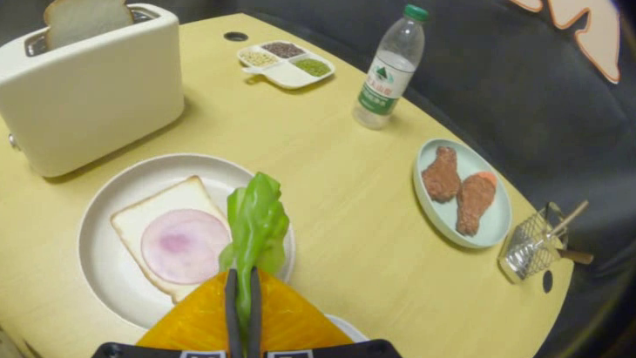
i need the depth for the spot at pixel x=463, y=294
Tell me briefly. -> 31.3 cm from the camera.
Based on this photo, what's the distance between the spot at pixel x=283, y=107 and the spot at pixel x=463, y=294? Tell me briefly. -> About 41.5 cm, straight-line.
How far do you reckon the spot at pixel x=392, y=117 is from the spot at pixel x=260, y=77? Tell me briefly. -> Around 25.4 cm, point to point.
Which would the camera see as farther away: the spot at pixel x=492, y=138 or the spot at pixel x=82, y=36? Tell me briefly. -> That's the spot at pixel x=492, y=138.
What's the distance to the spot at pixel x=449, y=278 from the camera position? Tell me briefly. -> That's 32.4 cm.
